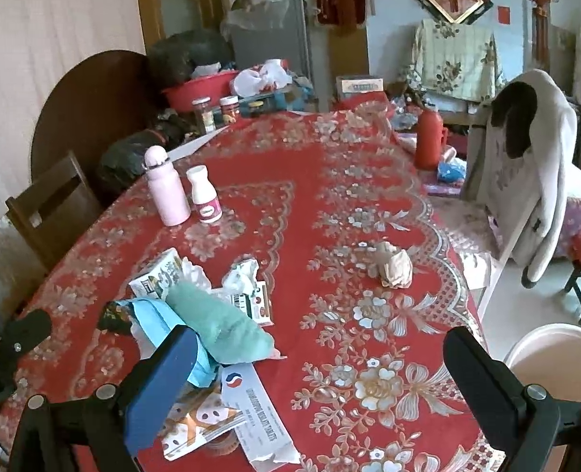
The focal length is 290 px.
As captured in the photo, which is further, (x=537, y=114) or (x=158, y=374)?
(x=537, y=114)

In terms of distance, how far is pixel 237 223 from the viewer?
1.825 feet

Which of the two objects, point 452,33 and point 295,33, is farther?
point 452,33

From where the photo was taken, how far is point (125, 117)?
1299mm

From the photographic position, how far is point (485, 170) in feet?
3.02

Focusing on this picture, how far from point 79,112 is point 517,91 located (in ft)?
5.60

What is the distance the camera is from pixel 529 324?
973 mm

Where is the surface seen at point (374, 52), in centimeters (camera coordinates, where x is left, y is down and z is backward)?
(-75.6, -175.3, -231.4)

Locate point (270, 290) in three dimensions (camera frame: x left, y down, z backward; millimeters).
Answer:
(28, 75, -400)

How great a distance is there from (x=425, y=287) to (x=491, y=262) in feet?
1.97

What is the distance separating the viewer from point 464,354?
8.1cm

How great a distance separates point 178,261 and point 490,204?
1040mm

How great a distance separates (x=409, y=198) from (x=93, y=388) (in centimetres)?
63.3

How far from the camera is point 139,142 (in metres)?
1.07

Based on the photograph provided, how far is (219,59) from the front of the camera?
4.398 ft

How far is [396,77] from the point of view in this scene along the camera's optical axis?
2.42m

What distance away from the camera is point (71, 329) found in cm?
38.3

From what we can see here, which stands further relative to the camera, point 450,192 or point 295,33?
point 295,33

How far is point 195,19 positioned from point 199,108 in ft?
6.38

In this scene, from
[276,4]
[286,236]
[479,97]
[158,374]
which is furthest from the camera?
[479,97]

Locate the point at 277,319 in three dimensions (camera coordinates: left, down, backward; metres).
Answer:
(0.018, 0.105, -0.359)

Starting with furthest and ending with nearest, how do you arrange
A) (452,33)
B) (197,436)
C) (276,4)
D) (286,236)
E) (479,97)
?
(479,97) > (452,33) > (276,4) > (286,236) > (197,436)

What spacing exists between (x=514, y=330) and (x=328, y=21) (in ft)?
9.12
